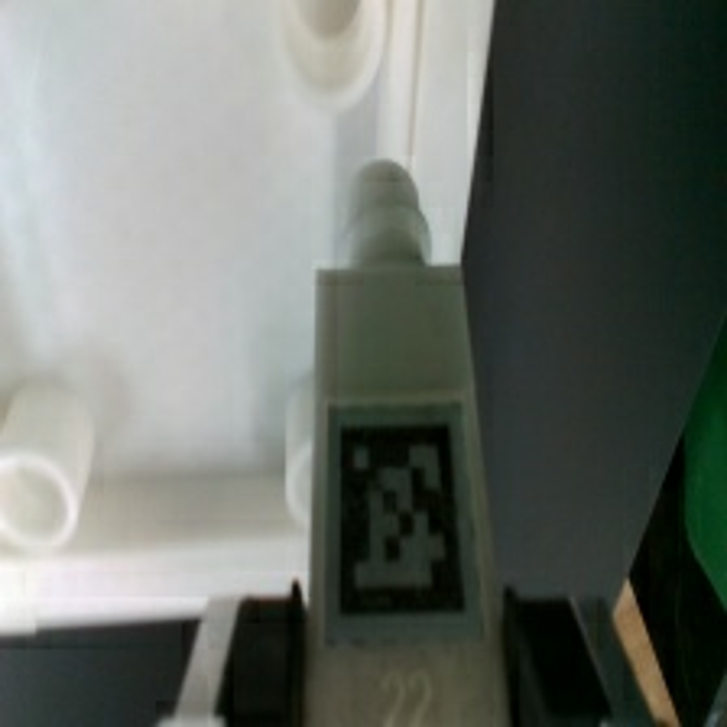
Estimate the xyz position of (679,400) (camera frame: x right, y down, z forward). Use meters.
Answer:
(0.165, 0.013, 0.273)

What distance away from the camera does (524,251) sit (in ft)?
0.740

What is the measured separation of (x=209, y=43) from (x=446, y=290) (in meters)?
0.117

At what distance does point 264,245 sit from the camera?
0.680ft

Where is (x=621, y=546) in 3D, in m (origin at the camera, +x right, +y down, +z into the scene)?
(0.154, 0.065, 0.313)

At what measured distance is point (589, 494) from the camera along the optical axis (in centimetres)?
29.2

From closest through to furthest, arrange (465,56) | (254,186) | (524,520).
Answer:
(465,56), (254,186), (524,520)

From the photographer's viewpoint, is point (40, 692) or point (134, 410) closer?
point (134, 410)

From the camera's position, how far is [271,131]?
7.47 inches

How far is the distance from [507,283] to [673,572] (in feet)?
3.699

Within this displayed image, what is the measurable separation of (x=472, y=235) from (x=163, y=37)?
126mm

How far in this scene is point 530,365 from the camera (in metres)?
0.251

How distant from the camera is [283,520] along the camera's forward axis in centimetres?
23.3

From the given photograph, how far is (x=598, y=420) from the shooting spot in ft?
0.888

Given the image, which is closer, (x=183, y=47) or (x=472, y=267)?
(x=183, y=47)

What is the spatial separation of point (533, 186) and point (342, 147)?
0.267 ft

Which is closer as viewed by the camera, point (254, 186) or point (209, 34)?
point (209, 34)

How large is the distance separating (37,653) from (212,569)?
13.0 centimetres

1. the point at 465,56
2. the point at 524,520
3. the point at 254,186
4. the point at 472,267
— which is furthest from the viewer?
the point at 524,520

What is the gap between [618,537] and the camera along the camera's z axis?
30.9cm

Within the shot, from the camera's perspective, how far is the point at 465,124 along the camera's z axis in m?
0.172

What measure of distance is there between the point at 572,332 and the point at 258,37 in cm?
16.3

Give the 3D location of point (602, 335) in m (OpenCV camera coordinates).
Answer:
(0.113, -0.006, 0.249)
